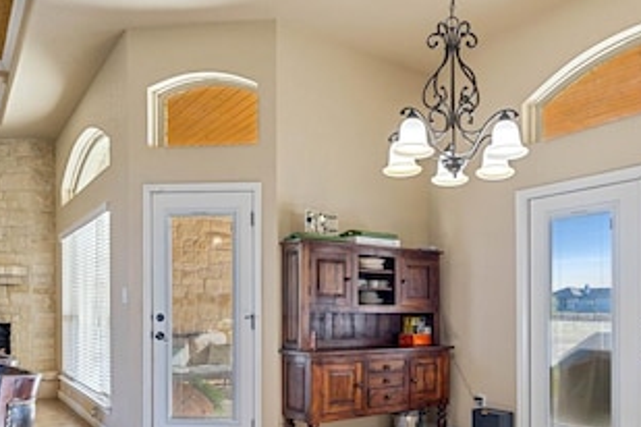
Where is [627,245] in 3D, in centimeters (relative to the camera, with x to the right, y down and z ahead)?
(205, 21, 376)

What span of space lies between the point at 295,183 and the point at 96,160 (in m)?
2.78

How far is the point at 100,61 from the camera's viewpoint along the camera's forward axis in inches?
234

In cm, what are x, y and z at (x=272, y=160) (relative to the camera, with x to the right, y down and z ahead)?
(-33, -39, 482)

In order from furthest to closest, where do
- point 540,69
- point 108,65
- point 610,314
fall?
1. point 108,65
2. point 540,69
3. point 610,314

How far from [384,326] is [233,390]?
1340 mm

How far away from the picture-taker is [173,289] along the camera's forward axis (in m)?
4.91

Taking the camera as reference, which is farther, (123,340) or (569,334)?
(123,340)

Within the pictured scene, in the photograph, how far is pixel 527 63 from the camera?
4.68m

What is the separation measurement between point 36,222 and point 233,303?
4724 mm

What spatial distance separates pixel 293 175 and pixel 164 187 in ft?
3.30

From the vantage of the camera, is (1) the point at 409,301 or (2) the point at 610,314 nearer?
(2) the point at 610,314

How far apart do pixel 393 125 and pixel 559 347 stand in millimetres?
2445

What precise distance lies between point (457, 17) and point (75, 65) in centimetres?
353

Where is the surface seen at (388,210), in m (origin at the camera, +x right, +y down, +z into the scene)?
(0.64, -0.02, 5.33)

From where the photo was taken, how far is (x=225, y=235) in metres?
4.86

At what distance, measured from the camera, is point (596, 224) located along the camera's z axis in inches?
158

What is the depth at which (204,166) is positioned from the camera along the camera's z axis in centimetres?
495

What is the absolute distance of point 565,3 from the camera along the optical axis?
14.2 feet

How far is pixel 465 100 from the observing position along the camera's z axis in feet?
8.70

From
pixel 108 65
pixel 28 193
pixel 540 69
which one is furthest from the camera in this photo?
pixel 28 193

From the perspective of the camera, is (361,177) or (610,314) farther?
(361,177)

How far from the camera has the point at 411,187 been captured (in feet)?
18.0
